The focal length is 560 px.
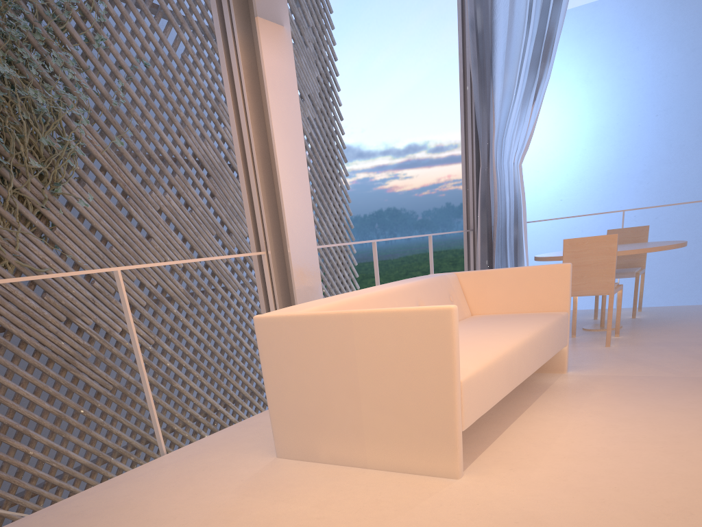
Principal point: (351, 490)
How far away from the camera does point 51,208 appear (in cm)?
270

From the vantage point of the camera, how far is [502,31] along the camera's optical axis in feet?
9.27

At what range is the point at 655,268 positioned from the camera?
8.06m

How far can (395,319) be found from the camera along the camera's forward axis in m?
1.11

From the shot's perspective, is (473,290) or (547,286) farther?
(473,290)

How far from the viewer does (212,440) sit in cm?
164

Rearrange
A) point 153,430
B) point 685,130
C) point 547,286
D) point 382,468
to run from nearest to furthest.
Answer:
1. point 382,468
2. point 547,286
3. point 153,430
4. point 685,130

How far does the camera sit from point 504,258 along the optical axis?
10.5ft

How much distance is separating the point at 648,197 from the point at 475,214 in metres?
6.24

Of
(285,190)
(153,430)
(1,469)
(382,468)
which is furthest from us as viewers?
(153,430)

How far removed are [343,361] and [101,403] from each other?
2.26 metres

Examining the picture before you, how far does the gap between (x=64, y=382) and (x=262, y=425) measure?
5.39ft

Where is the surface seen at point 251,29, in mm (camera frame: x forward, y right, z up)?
(1620, -287, 1322)

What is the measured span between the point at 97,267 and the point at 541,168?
25.2 feet

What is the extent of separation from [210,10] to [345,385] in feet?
12.2

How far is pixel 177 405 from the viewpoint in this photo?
363 centimetres

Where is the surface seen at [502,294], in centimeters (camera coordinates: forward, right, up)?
(191, 51, 67)

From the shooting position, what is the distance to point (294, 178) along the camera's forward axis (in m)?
1.74

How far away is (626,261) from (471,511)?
250cm

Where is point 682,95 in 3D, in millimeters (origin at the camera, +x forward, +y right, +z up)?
(7199, 4230, 5034)

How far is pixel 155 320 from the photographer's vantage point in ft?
11.0

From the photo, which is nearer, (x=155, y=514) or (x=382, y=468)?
(x=155, y=514)

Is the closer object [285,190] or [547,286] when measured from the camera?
[285,190]
